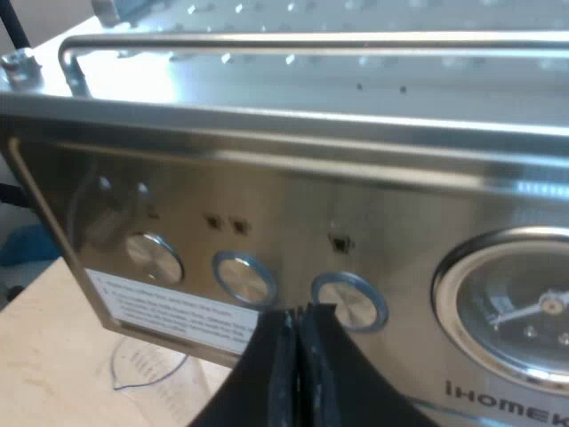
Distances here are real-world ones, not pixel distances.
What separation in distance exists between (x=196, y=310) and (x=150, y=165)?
0.172 ft

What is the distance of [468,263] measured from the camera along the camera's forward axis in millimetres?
109

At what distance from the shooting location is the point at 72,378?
0.487 metres

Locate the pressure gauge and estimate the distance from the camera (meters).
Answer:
[525, 311], 0.115 meters

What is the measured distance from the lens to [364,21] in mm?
143

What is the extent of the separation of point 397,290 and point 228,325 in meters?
0.061

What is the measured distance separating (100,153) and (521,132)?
0.325 ft

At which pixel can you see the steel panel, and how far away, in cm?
[311,205], 11.7 cm

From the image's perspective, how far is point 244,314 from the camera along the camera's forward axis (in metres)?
0.156

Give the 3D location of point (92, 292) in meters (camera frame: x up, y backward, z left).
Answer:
(-0.024, -0.191, 0.070)

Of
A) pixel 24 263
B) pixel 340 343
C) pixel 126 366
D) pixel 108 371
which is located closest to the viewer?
pixel 340 343

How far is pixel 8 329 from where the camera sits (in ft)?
1.810

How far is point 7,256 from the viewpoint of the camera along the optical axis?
1.862m

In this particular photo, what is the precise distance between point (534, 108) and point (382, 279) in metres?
0.048

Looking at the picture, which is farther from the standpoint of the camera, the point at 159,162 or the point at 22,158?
the point at 22,158

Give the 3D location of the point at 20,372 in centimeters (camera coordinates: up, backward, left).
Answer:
(-13.7, -50.3, 25.0)

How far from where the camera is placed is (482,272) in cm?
11.0

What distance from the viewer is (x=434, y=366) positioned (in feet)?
0.436

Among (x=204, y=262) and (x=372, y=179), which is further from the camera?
(x=204, y=262)

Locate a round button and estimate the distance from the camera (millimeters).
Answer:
(349,302), 132 millimeters

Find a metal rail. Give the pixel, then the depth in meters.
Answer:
(311, 40), 0.117 meters
